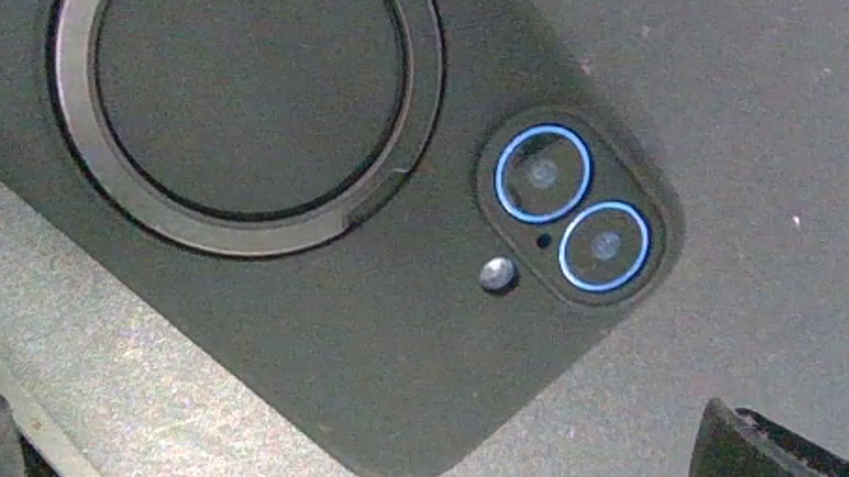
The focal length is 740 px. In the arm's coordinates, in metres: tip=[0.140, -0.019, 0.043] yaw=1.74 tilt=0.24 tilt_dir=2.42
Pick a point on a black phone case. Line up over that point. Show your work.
Black phone case: pixel (369, 335)
Where the gripper would land: (316, 309)
Gap right in the image ~ 0.009 m
Gap up in the image ~ -0.006 m
Image right, in the arm's axes = (cos(yaw), sin(yaw)) = (cos(1.74), sin(1.74)) = (-0.168, 0.986)
Image up, in the arm's axes = (-sin(yaw), cos(yaw)) = (-0.986, -0.168)
Move = gap right * image right + gap up * image up = 0.009 * (-0.168, 0.986) + (-0.006) * (-0.986, -0.168) = (0.004, 0.010) m
New position = tip + move = (0.140, -0.019) + (0.004, 0.010) = (0.144, -0.009) m
Length of the move = sqrt(0.004**2 + 0.010**2) = 0.011 m
Lined up before moving (within 0.02 m)? 0.011 < 0.02, so yes
